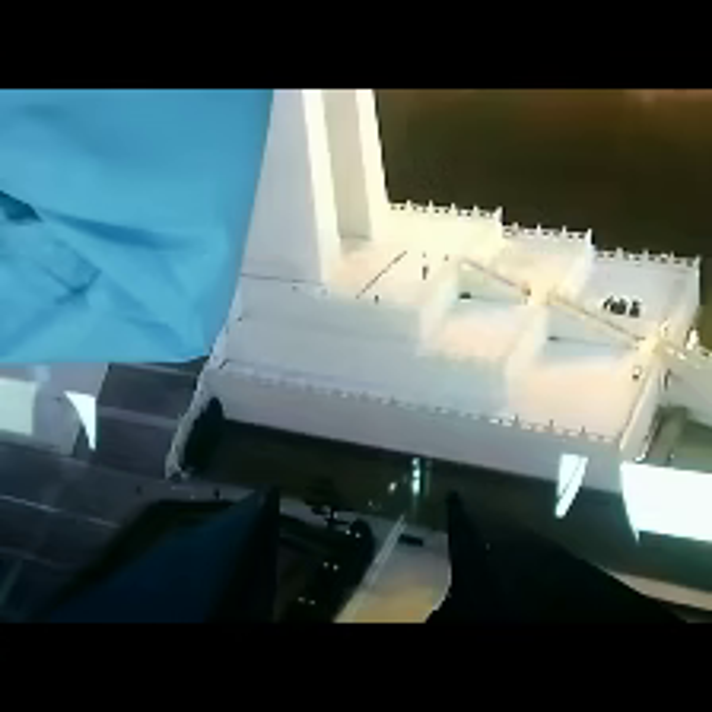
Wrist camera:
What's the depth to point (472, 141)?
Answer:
Relative to the camera, point (472, 141) sits at a depth of 0.319 metres.
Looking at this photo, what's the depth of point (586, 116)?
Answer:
The estimated depth of point (586, 116) from the camera is 0.304 metres.
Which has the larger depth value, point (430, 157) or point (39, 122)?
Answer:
For point (430, 157) versus point (39, 122), the deeper object is point (430, 157).
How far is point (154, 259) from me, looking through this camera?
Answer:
From where the picture was taken, point (154, 259) is about 0.298 metres away.
